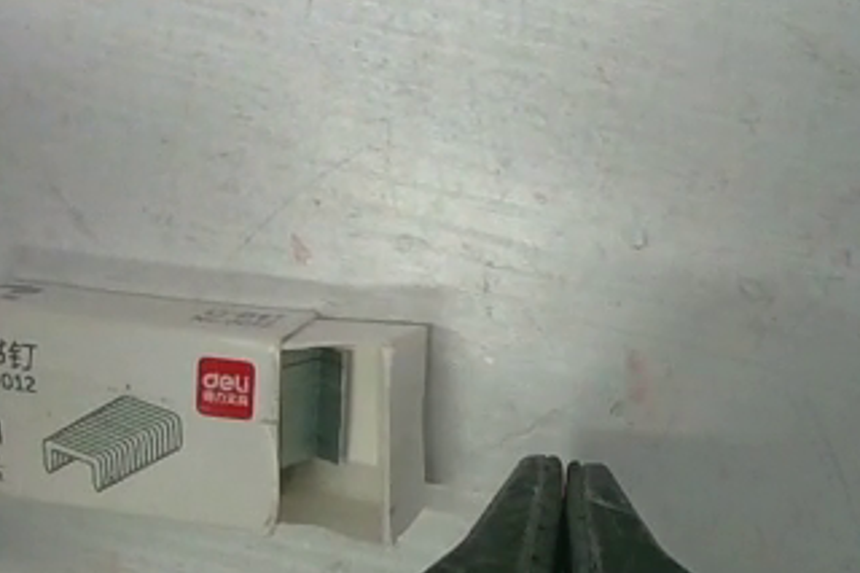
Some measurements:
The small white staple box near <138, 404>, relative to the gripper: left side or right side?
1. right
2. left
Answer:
2. left
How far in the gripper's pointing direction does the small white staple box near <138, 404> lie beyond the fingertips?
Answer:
0.008 metres.
